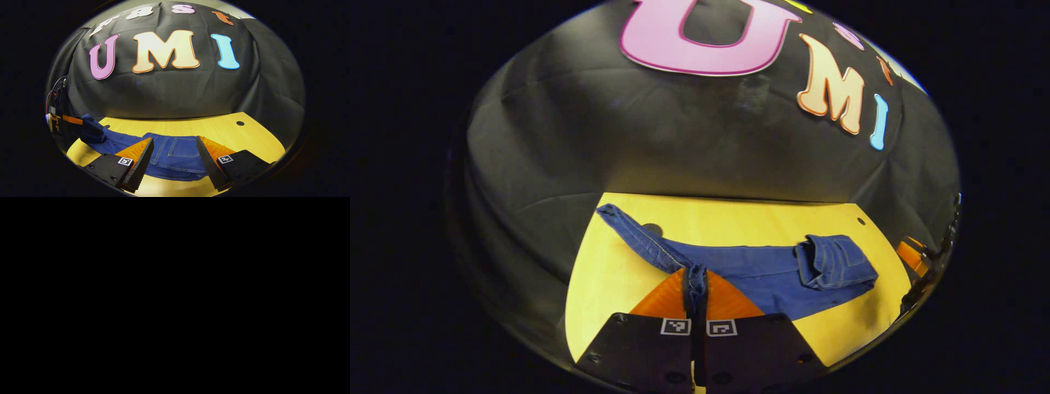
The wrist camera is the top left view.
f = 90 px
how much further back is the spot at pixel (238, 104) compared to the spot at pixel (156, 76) 4.5 inches
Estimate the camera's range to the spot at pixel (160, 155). 9.5 inches
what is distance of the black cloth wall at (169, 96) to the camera 18.3 inches
